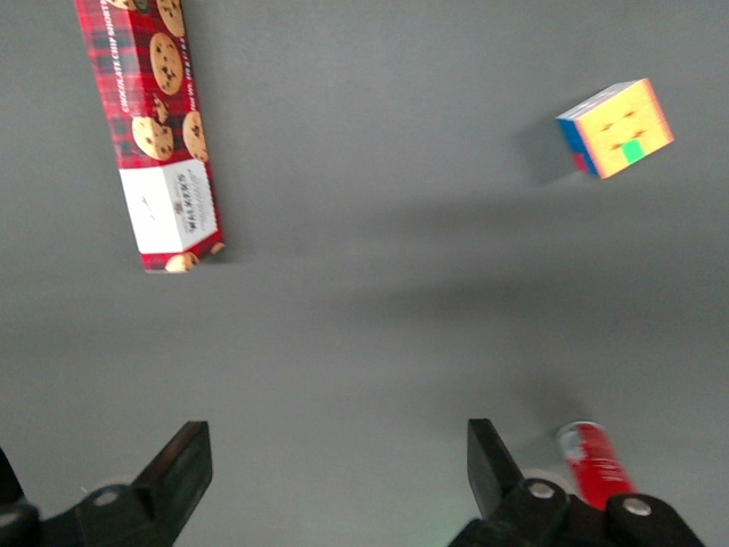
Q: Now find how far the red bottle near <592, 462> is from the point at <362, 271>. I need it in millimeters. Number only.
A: 312
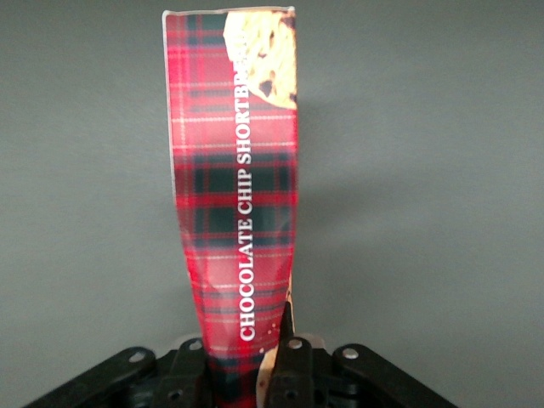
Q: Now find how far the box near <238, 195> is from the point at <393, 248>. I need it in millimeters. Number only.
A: 163
